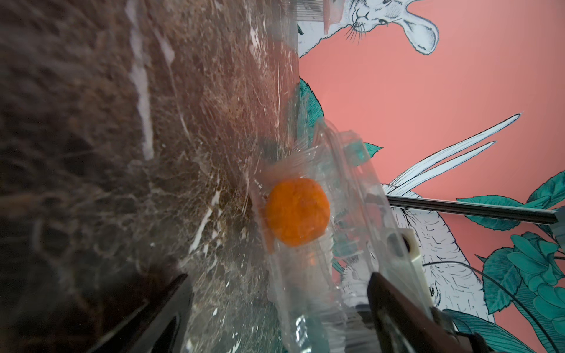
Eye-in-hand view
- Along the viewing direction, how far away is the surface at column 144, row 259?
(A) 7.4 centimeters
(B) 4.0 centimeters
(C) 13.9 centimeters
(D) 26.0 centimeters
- (A) 7.4 centimeters
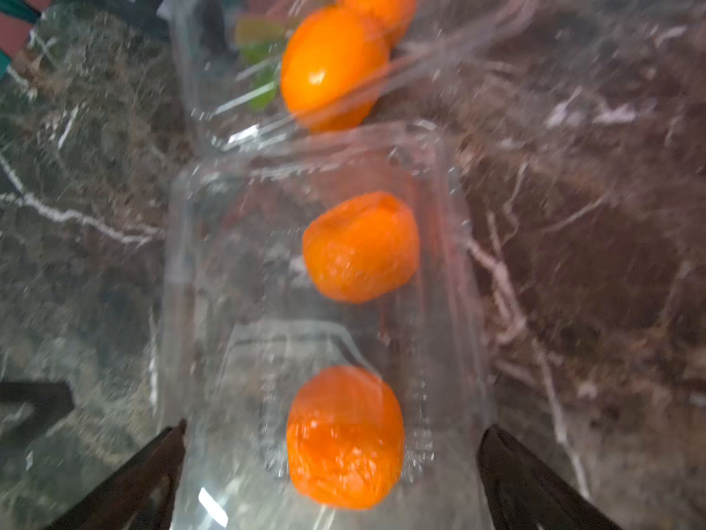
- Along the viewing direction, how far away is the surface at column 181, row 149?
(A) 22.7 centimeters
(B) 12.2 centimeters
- (A) 22.7 centimeters
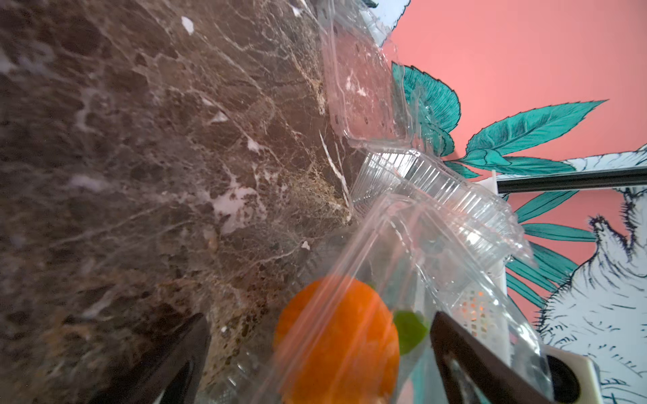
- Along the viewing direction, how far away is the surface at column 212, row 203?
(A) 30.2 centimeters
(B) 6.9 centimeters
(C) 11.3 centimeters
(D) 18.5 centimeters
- (C) 11.3 centimeters
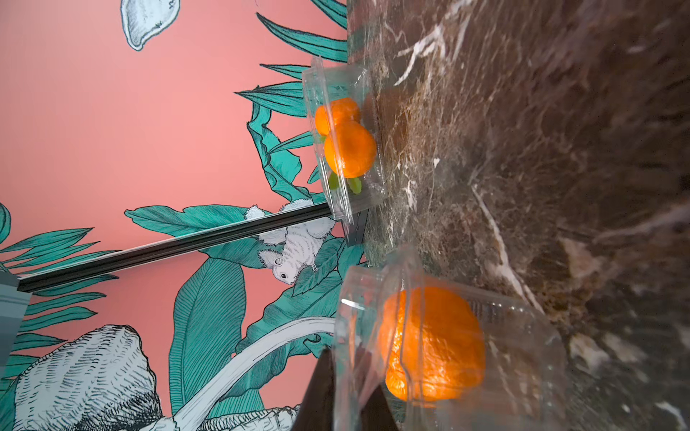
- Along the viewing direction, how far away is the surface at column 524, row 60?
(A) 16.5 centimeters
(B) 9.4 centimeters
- (B) 9.4 centimeters
